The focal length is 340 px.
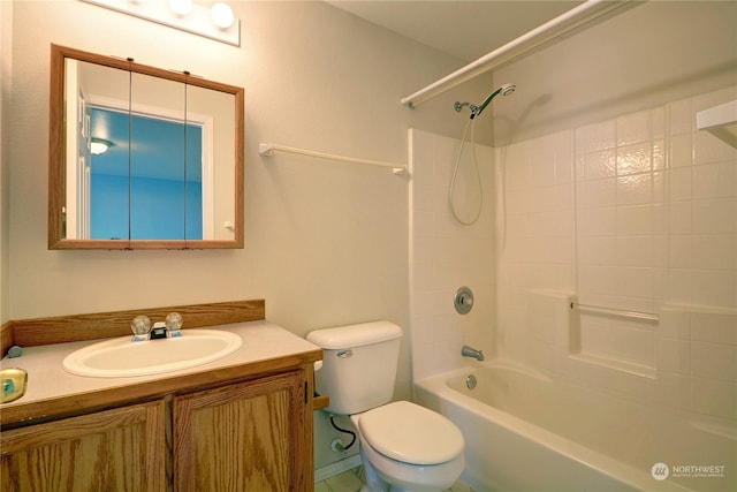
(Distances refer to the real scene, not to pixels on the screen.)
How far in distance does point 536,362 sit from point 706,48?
177 centimetres

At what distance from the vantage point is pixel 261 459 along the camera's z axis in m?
1.02

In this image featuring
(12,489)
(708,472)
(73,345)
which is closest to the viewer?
(12,489)

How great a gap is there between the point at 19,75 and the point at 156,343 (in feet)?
3.20

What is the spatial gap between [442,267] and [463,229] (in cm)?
31

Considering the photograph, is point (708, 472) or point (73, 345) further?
point (708, 472)

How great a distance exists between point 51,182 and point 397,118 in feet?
5.14

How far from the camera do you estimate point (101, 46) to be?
1.20 meters

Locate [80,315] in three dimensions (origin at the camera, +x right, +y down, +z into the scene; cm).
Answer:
(-99, 24, 116)

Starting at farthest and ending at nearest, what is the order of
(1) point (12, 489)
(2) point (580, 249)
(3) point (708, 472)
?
(2) point (580, 249) > (3) point (708, 472) > (1) point (12, 489)

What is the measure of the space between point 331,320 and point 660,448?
1.63m

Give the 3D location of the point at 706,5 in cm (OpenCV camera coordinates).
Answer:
(151, -108, 150)

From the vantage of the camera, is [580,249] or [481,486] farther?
[580,249]

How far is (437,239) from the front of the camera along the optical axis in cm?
207

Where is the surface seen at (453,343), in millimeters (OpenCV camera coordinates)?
(533, 616, 2115)

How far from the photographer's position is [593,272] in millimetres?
1867

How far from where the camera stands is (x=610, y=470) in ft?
3.71

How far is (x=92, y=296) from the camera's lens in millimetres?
1188

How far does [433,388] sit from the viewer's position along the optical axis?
72.1 inches

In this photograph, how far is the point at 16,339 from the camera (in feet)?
3.51

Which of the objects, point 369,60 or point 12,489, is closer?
point 12,489

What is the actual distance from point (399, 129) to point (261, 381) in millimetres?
1516

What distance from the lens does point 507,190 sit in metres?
2.32
